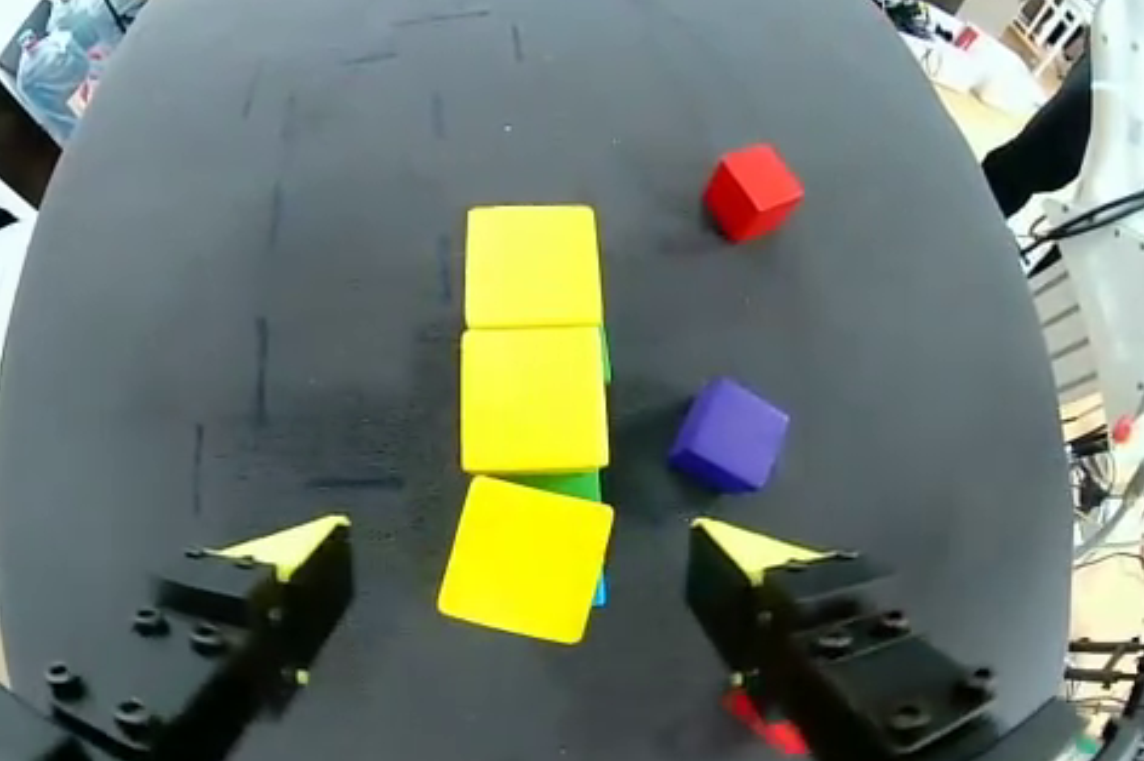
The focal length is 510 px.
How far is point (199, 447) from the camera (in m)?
0.19
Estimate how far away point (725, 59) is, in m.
0.26
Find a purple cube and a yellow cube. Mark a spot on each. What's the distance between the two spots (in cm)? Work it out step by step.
Purple cube: at (728, 442), depth: about 16.1 cm
Yellow cube: at (534, 267), depth: about 11.5 cm
Difference in the image plane: about 8.5 cm
Depth difference = 16.1 - 11.5 = 4.6 cm
Distance = sqrt(difference in the image plane^2 + depth difference^2) = sqrt(8.5^2 + 4.6^2) = 9.7 cm
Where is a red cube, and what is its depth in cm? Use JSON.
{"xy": [754, 192], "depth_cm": 19.4}
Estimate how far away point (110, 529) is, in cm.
17.3
